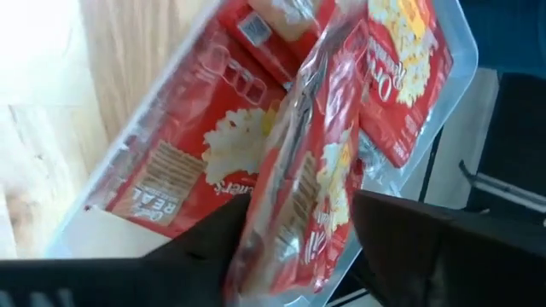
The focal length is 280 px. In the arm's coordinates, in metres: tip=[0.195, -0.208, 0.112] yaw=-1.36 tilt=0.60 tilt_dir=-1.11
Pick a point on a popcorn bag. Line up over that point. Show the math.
Popcorn bag: at (298, 196)
Going straight down, the gripper lands at: (300, 204)
Offset right in the picture ≈ -0.007 m
Offset up in the picture ≈ 0.007 m
Picture right, in the arm's axes = (cos(yaw), sin(yaw)) = (cos(-1.36), sin(-1.36)) = (0.209, -0.978)
Picture up, in the arm's axes = (-sin(yaw), cos(yaw)) = (0.978, 0.209)
Move = offset right × picture right + offset up × picture up = -0.007 × (0.209, -0.978) + 0.007 × (0.978, 0.209) = (0.005, 0.008) m
Target = tip + move = (0.195, -0.208) + (0.005, 0.008) = (0.200, -0.200) m
Length of the move = √(0.005² + 0.008²) = 0.009 m
Lined up before the move (within 0.02 m)? 0.009 < 0.02, so yes
